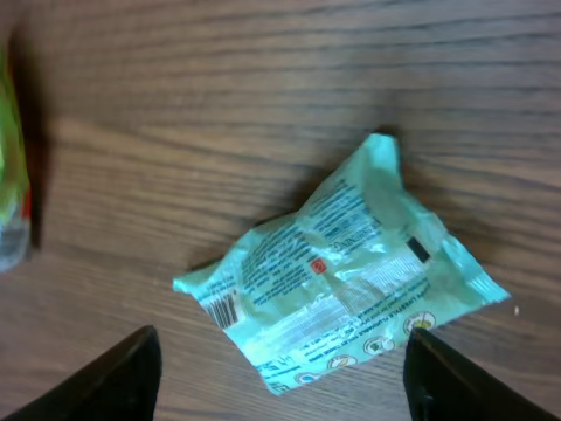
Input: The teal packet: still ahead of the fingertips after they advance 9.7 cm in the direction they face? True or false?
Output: False.
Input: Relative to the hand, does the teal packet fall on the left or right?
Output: Right.
